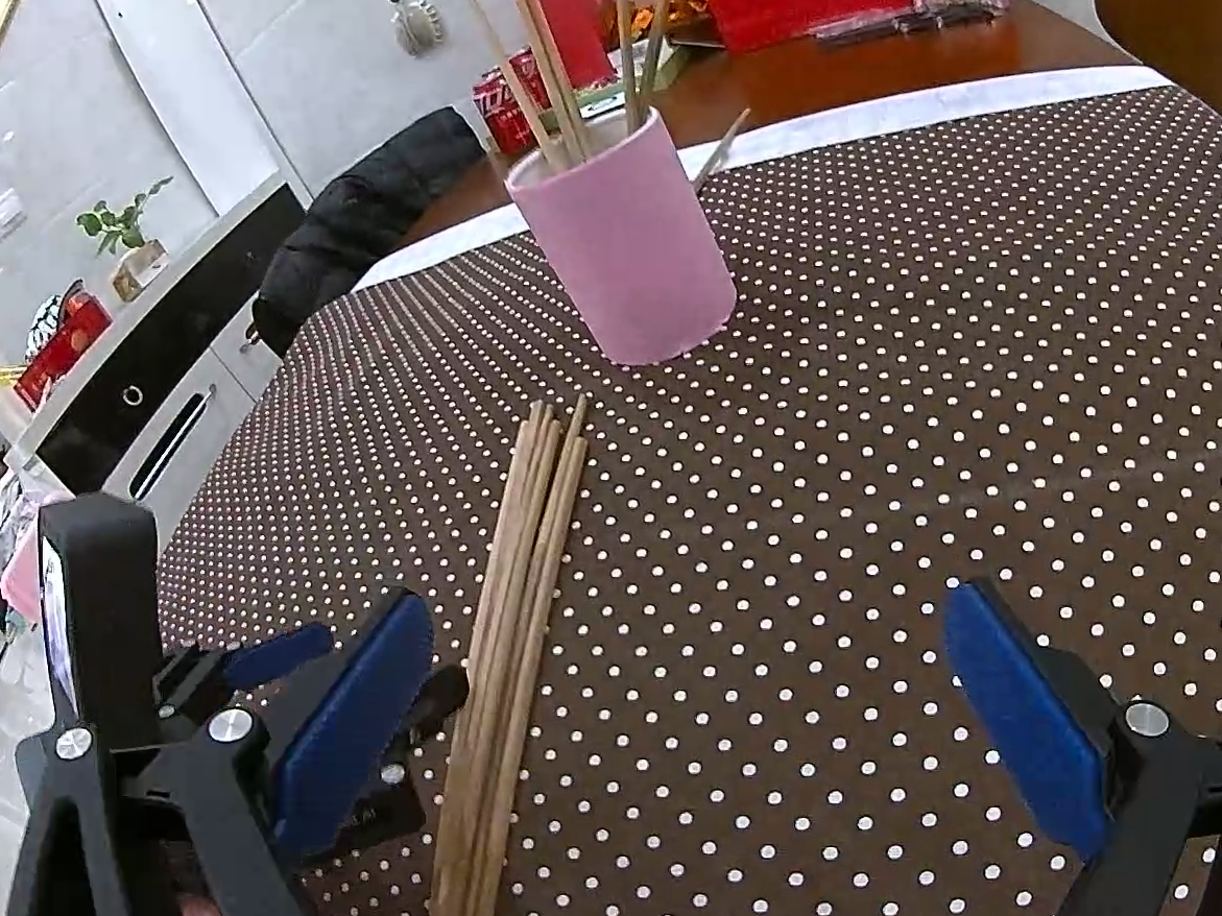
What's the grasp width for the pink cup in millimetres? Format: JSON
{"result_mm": 76}

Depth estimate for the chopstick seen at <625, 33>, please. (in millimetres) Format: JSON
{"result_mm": 270}

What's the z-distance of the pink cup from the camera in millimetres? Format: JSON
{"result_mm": 278}

